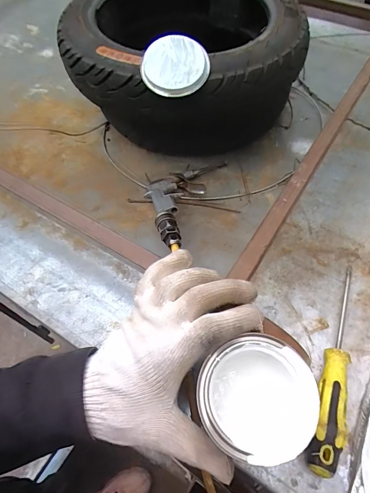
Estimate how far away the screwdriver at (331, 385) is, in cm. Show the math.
Opposite edges: (351, 270), (316, 475)
True size across the line of sight ≈ 21.7 cm
Size in the image = √((351 − 316)² + (475 − 270)²) = 208 px
Focal length ≈ 310 px
Depth = focal length × true size / size in the image = 310 × 21.7 / 208 = 32.3 cm
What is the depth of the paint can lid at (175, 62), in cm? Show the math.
Opposite edges: (139, 66), (210, 66)
True size across the line of sight ≈ 8.3 cm
Size in the image = 210 − 139 = 71 px
Depth = focal length × true size / size in the image = 310 × 8.3 / 71 = 36.2 cm
